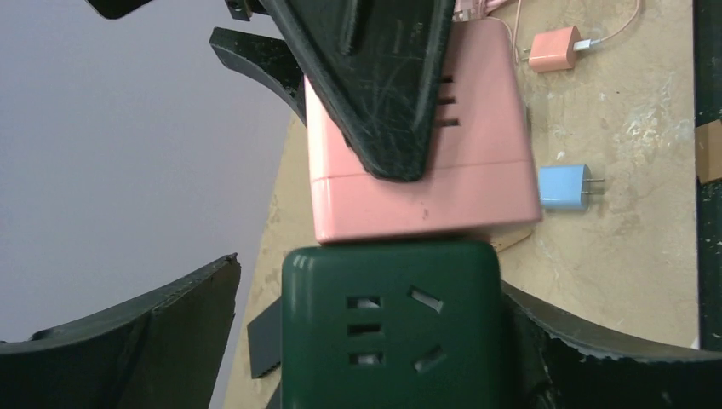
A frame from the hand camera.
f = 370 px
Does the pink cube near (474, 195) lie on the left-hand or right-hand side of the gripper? right
